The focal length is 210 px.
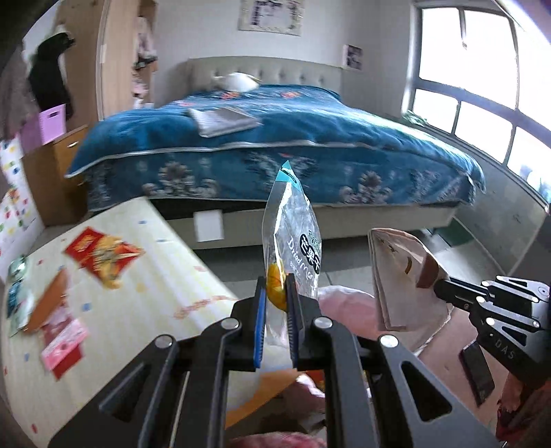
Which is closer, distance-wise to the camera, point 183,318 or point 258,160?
point 183,318

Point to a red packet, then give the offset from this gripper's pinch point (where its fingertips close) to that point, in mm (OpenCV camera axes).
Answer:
(103, 255), offset (-281, 2, 135)

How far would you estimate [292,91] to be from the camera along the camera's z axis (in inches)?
70.27

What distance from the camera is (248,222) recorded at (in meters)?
0.676

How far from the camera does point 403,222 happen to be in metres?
0.861

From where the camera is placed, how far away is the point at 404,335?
0.138 m

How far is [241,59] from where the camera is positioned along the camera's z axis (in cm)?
171.8

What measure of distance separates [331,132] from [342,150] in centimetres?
6.3

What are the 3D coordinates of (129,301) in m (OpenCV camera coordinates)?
(-0.188, 0.089, 0.219)

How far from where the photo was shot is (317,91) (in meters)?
1.860

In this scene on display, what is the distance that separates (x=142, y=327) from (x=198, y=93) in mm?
2243

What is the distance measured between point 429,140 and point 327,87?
1906mm

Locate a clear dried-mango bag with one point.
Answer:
[293,234]

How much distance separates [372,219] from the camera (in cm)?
80.3

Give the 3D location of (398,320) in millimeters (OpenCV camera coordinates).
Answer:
(102, 72, 143)

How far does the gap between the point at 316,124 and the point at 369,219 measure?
0.456 m

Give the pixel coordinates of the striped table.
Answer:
(145, 303)

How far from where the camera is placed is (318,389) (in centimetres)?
27.8

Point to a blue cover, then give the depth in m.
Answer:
(276, 138), 0.498 m

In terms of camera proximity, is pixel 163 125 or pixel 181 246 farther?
pixel 163 125

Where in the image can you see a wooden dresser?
(52, 165)

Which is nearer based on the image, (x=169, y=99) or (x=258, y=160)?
(x=258, y=160)
